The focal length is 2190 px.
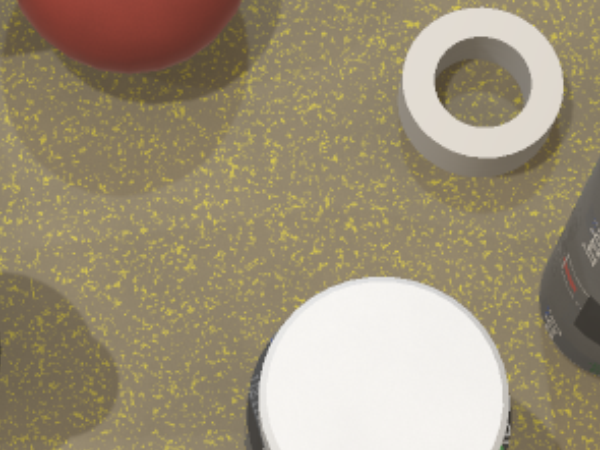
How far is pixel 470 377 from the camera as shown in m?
0.592

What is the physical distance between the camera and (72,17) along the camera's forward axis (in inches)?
26.66

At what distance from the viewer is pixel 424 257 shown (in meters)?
0.714

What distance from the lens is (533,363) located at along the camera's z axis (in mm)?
704

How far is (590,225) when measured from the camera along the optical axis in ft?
2.014

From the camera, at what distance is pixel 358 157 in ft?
2.375

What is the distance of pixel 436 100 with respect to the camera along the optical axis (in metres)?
0.711
